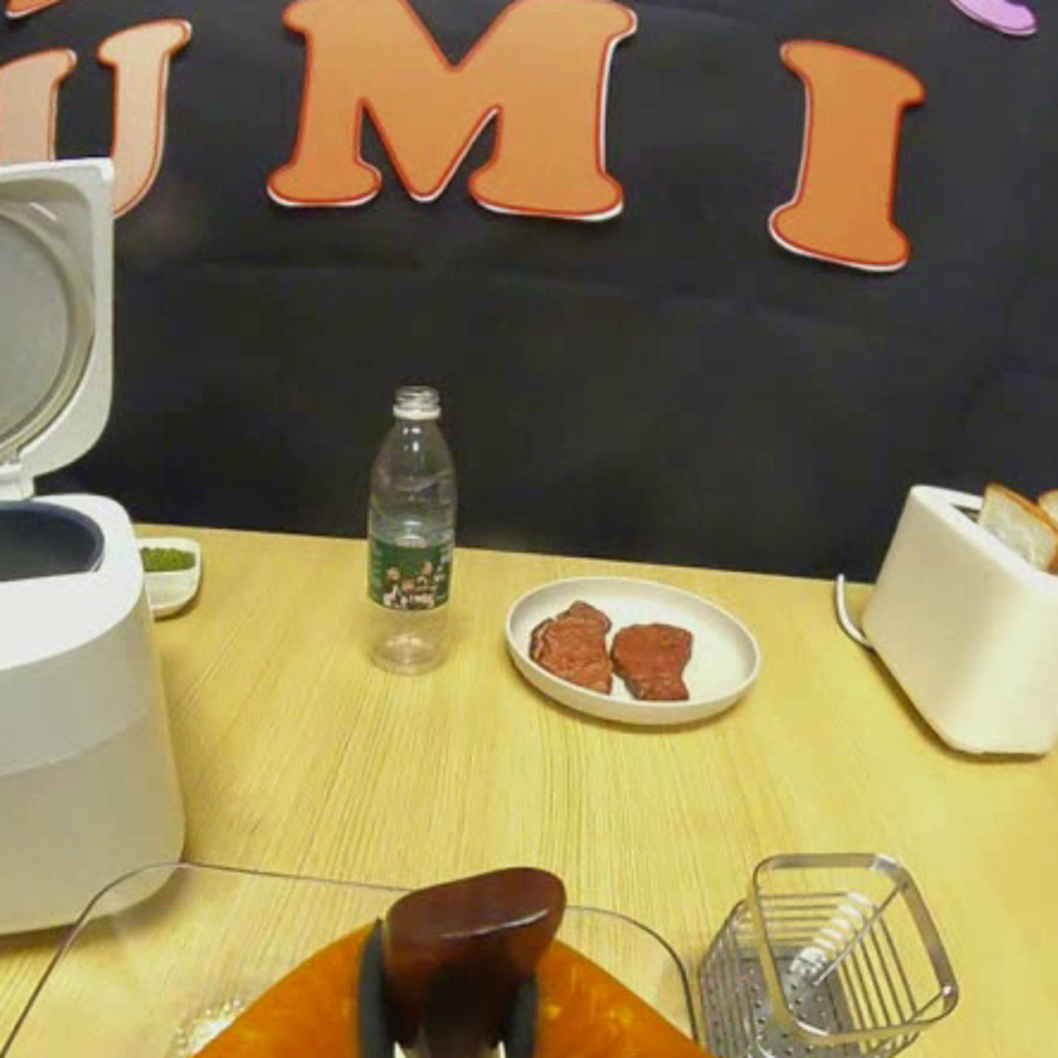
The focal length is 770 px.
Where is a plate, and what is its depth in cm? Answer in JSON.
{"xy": [723, 663], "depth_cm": 57.5}
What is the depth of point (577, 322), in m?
0.725
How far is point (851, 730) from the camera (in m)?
0.500
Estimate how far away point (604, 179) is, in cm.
64.1
